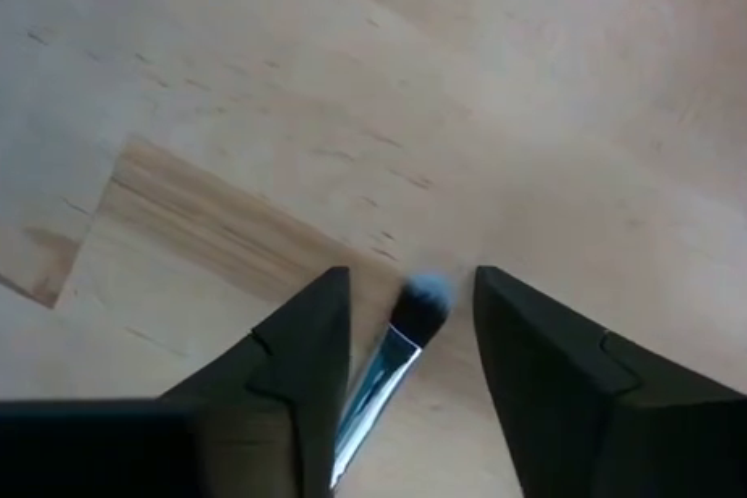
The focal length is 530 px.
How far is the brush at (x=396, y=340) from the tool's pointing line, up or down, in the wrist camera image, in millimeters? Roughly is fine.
11 millimetres down

